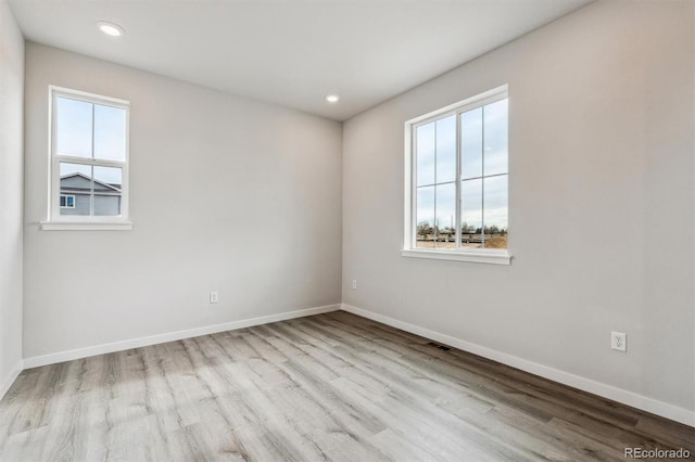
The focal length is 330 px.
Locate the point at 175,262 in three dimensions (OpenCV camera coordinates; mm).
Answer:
(-1811, 337, 3443)

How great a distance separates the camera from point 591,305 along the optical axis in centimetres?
233

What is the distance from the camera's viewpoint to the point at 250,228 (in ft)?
13.0

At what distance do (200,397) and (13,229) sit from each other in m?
1.92

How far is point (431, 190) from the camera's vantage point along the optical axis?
3.65 meters

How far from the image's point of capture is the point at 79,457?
165 centimetres

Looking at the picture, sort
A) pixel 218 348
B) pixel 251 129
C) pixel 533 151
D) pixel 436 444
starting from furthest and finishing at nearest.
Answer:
pixel 251 129
pixel 218 348
pixel 533 151
pixel 436 444

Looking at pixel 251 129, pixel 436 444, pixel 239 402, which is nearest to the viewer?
pixel 436 444

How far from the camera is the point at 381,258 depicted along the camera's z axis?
4.14m

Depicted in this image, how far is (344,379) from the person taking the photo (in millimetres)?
2541

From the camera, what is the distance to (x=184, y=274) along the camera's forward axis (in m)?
3.50

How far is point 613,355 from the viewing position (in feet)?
7.29

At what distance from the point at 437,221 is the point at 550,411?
1.97 m

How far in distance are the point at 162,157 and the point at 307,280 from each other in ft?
7.43

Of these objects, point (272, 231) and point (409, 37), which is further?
point (272, 231)

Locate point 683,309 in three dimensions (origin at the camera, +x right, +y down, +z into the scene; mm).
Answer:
(2005, 470, 1952)

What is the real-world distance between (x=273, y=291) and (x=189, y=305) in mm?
985

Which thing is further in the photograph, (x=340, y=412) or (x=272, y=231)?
(x=272, y=231)

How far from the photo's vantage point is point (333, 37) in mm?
2727

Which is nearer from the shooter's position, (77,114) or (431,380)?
(431,380)

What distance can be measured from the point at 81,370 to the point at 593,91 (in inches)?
176

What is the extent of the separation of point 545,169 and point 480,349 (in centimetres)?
167

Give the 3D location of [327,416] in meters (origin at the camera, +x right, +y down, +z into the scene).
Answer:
(-0.12, 1.15, 2.03)
